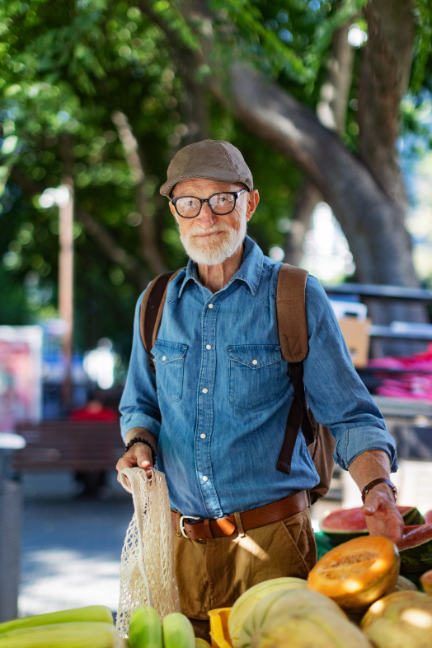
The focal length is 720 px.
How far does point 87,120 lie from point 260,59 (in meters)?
5.63

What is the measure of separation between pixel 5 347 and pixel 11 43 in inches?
182

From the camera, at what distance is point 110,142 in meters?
14.7

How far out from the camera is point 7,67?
8.97 meters

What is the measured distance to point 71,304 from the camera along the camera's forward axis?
51.0 feet

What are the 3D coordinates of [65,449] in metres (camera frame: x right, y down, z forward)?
(-2.09, 1.74, 9.98)

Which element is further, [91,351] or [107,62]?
[91,351]

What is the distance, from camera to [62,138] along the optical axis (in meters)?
13.6

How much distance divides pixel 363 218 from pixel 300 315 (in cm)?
570

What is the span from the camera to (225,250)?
234cm

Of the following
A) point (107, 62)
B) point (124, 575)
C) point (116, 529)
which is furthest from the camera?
point (107, 62)

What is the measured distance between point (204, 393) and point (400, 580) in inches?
32.1

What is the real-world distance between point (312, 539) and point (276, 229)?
15.8m

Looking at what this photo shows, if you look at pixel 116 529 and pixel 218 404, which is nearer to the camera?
pixel 218 404

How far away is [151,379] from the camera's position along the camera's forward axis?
2.59 meters

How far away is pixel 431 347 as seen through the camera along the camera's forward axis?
17.4 feet

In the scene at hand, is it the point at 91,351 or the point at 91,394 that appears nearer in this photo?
the point at 91,394

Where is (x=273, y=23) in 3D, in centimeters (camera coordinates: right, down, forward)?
(81, -425, 1033)

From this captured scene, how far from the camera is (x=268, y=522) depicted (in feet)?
7.41

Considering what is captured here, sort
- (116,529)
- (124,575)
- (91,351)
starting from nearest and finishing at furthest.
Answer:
(124,575)
(116,529)
(91,351)

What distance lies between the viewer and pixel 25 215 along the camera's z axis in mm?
17259

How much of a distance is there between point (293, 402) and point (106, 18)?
7.40m

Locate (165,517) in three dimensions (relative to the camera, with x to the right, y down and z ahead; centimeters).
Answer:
(-16, 60, 221)
